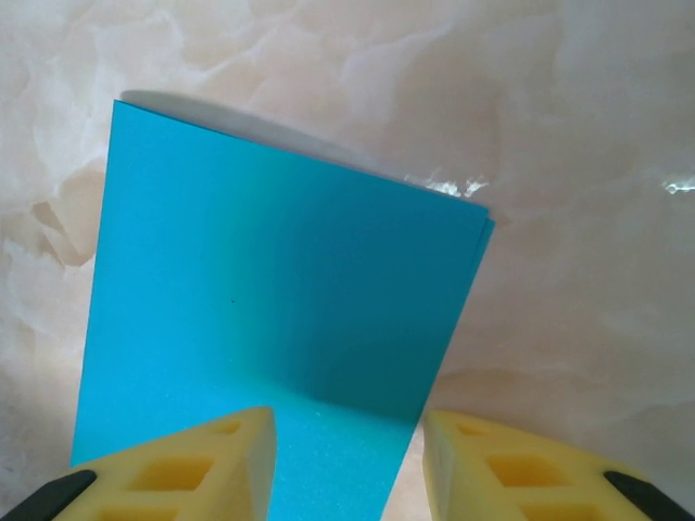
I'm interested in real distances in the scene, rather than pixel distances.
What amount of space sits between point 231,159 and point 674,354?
93mm

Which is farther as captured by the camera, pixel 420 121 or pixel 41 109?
pixel 41 109

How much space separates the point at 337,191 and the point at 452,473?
2.21 inches

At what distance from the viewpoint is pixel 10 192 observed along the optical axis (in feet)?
0.43

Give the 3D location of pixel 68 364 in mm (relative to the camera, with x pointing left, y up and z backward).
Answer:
(91, -32, -138)

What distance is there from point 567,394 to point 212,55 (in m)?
0.10

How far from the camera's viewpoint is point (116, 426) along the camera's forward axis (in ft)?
0.44

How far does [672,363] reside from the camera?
71 mm

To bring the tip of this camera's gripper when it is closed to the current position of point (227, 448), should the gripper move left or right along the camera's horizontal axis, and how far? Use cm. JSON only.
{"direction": "left", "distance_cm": 2.1}

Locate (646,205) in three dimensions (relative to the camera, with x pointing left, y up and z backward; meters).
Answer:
(-0.048, 0.010, -0.068)

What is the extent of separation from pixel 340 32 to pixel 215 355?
81mm

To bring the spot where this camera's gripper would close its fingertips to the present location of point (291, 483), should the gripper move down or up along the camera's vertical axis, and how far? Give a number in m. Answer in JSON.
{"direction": "down", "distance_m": 0.022}

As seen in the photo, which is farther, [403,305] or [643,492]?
[403,305]

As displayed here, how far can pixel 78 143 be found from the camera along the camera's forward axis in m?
0.11

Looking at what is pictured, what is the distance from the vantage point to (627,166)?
6.7 centimetres

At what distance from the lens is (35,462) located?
16.2 centimetres

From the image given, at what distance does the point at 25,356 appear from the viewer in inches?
5.83

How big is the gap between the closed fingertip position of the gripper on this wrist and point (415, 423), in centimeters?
1.4

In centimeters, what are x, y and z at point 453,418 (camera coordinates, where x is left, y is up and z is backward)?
(-2.0, -3.0, -8.2)

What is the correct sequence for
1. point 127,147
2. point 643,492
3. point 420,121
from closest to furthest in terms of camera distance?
point 643,492 → point 420,121 → point 127,147

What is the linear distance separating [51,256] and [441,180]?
120 mm

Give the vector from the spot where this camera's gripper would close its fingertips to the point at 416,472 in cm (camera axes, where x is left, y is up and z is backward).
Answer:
(-1.5, -1.2, -0.3)

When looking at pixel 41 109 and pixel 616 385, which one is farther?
pixel 41 109

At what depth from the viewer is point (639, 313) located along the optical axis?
7.1cm

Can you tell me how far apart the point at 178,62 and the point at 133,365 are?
8.4 centimetres

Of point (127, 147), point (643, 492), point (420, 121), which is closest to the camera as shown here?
point (643, 492)

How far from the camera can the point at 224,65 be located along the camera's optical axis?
91 millimetres
